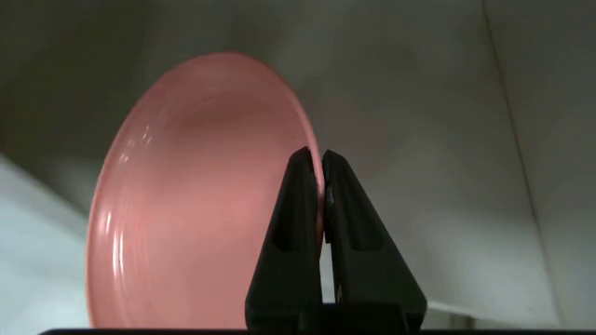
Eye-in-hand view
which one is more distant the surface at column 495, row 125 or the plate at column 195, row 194 the surface at column 495, row 125
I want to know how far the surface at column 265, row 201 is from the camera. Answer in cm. I'd estimate 14.7 cm.
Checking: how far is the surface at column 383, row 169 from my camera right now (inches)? Roughly 11.2 in.
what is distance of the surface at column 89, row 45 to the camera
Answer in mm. It's 502 mm away.
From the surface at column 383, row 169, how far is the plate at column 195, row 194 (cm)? They're about 18.1 cm apart.
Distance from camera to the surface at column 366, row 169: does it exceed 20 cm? yes
